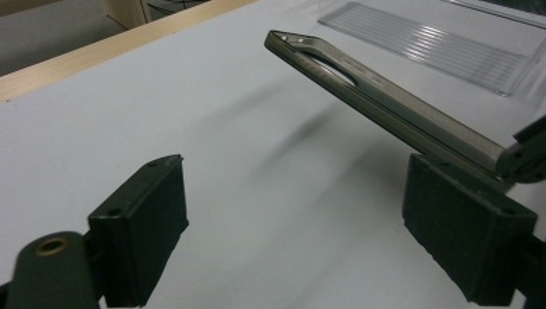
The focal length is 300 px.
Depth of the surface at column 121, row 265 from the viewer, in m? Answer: 0.067 metres
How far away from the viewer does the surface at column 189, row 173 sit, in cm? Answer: 24.5 centimetres
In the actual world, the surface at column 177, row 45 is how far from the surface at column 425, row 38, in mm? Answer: 313 millimetres
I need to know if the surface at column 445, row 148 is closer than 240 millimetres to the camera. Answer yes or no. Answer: yes
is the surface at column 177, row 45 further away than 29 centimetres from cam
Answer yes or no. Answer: yes
